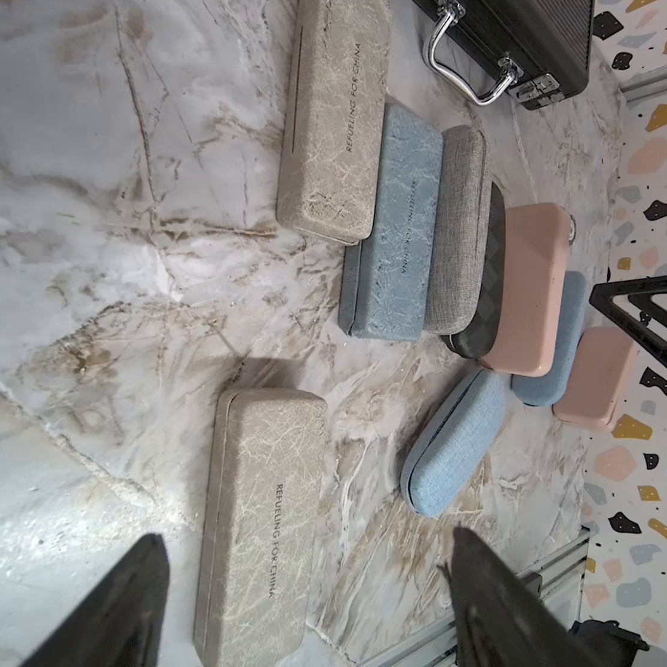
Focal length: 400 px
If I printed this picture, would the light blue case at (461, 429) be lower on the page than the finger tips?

No.

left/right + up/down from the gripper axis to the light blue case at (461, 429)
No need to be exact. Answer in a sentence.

It's 14 cm to the right and 16 cm down in the gripper's frame.

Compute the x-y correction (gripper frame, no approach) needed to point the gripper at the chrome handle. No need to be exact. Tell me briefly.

Approximately 12 cm to the right and 15 cm up.

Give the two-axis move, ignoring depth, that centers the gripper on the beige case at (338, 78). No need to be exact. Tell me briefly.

Jog 2 cm to the right and 10 cm up.

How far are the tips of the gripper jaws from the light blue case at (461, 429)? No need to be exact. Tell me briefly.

Roughly 31 cm.

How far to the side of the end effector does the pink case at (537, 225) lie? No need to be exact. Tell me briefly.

Something like 23 cm to the right.

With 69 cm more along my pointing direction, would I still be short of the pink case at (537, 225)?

no

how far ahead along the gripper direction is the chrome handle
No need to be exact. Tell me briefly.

Around 34 cm to go.

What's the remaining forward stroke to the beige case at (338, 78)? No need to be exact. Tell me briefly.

About 23 cm, forward only.

